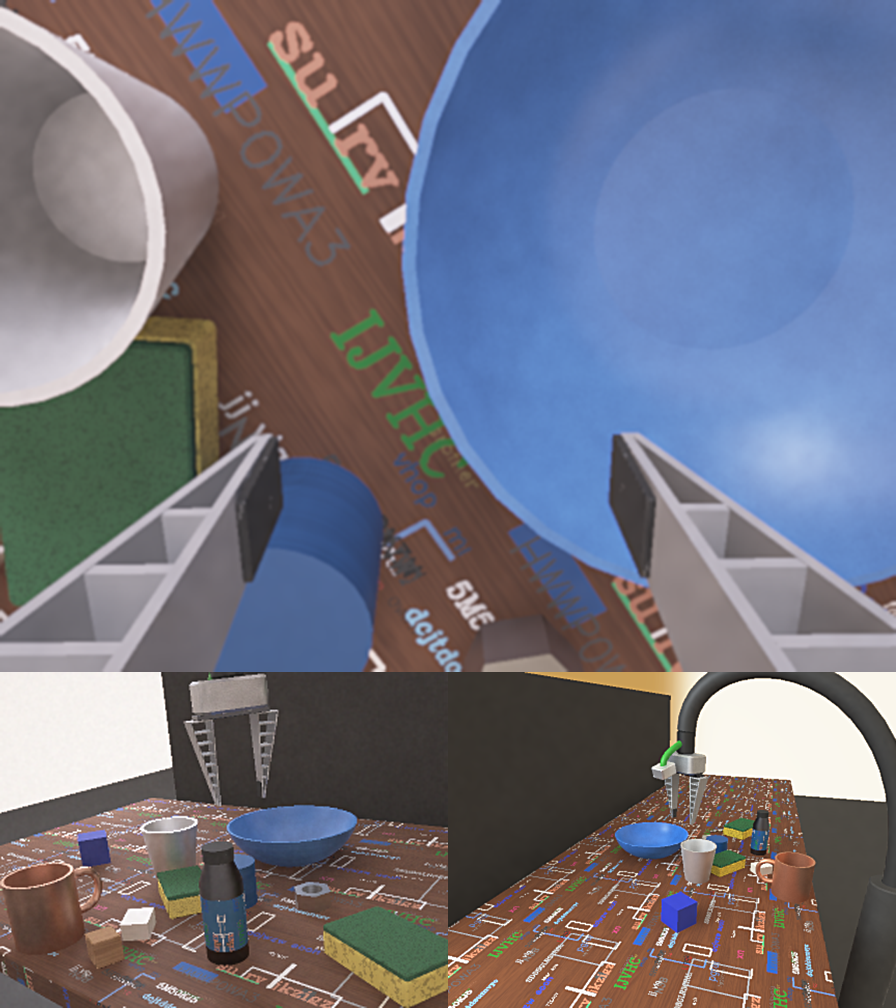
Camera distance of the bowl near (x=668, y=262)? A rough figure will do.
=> 218 millimetres
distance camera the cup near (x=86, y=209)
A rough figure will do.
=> 209 millimetres
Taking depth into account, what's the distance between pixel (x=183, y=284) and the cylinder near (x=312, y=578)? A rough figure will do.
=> 96 millimetres
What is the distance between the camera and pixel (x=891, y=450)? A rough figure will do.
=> 211 millimetres
